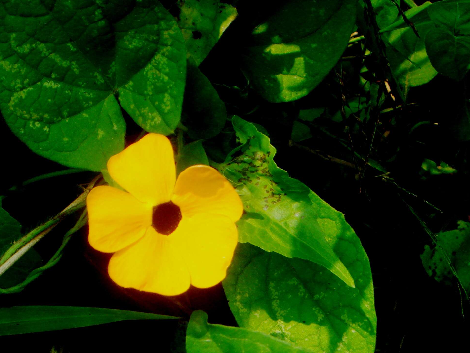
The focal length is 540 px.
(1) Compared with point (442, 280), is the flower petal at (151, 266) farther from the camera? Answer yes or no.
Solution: no
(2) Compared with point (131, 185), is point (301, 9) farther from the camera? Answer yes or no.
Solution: yes
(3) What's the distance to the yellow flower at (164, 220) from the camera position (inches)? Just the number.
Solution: 5.5
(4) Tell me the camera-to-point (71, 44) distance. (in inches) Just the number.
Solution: 5.2
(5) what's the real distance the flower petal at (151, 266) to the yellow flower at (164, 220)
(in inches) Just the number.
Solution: 0.5
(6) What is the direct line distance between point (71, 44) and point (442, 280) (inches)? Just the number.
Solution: 5.5
